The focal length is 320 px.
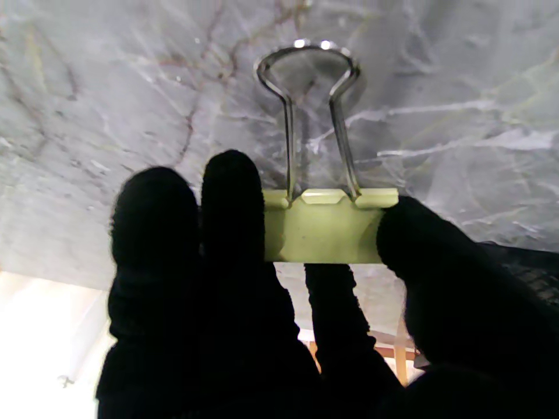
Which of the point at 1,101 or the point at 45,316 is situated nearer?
the point at 1,101

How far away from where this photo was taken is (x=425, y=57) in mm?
64

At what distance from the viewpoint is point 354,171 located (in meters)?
0.101

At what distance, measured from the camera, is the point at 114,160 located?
13.2 centimetres

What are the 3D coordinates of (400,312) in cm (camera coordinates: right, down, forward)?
(9.6, 8.2, 24.5)

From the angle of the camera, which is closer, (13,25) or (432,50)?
(432,50)

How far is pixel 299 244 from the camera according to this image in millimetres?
116

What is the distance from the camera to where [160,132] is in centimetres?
10.9

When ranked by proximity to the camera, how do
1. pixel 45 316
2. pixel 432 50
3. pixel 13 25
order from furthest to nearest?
pixel 45 316 → pixel 13 25 → pixel 432 50

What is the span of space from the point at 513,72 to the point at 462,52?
0.040 feet

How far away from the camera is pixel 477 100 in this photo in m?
0.070

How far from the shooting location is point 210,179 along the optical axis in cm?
9.0

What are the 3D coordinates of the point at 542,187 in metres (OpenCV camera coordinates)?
(0.079, -0.007, 0.089)

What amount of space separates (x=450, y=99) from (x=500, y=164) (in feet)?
0.096

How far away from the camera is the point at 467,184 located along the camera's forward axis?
9.6 cm

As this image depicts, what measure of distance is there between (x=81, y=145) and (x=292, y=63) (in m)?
0.095

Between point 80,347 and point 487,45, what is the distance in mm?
486

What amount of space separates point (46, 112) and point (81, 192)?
0.063 m

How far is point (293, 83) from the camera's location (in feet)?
0.258

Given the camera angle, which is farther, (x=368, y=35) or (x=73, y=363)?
(x=73, y=363)

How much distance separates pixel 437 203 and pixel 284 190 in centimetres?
5.6

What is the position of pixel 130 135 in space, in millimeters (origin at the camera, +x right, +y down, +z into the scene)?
(-51, -25, 114)

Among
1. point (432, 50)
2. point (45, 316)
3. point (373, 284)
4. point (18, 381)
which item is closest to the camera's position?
point (432, 50)
